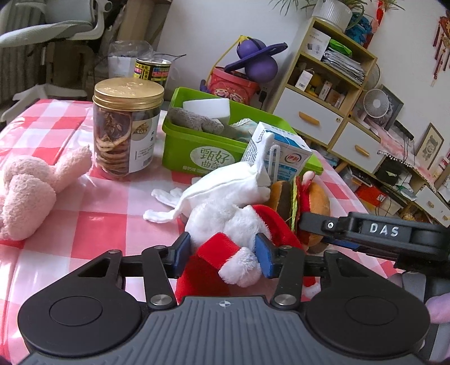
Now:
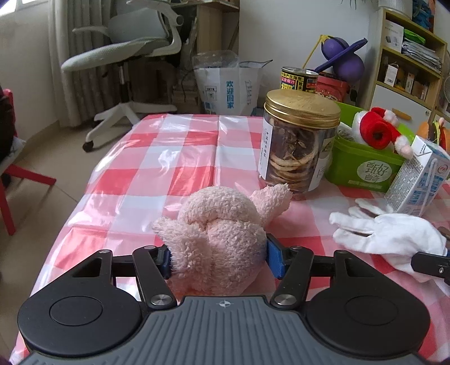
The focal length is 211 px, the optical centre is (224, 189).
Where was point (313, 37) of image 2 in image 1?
[234, 36]
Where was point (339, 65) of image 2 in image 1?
[251, 66]
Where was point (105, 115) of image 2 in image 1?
[21, 96]
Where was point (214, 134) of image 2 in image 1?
[80, 120]
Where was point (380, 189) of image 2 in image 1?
hidden
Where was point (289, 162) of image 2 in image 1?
[106, 143]
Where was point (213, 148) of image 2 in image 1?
[72, 131]
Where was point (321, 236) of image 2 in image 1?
[127, 215]
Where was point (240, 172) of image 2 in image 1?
hidden
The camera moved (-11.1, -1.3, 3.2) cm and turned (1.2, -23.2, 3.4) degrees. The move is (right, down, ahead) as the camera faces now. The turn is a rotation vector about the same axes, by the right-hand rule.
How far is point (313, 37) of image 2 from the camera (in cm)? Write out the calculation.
Match in image 1: (234, 36)
Lens distortion: too large to triangulate
Depth by eye ≈ 90.0 cm
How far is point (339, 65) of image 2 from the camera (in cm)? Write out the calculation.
Match in image 1: (251, 66)
Lens distortion: too large to triangulate
Depth by eye ≈ 78.2 cm
